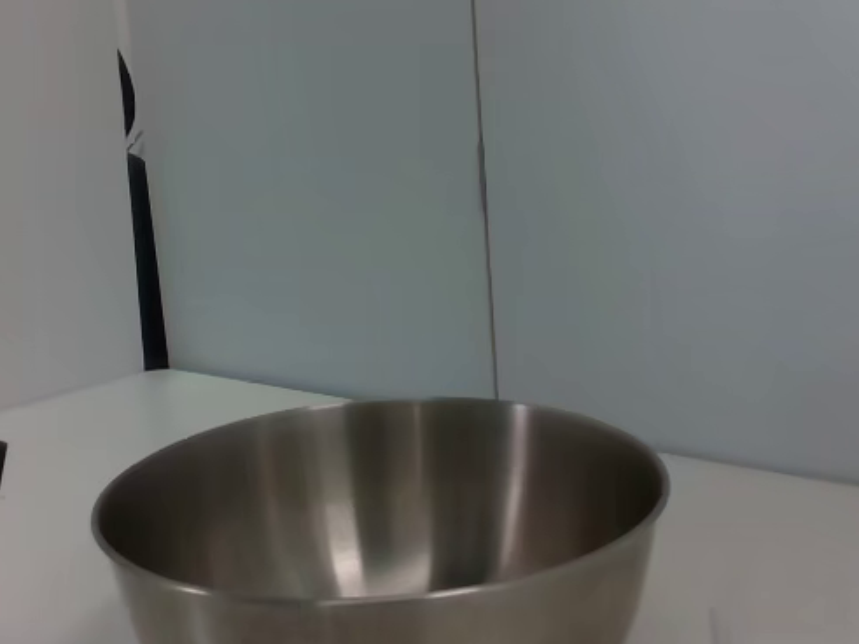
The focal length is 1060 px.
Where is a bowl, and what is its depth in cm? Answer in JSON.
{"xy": [385, 524], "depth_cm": 52.4}
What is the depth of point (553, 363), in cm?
75.0
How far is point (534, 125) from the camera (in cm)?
72.5
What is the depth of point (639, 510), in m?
0.42
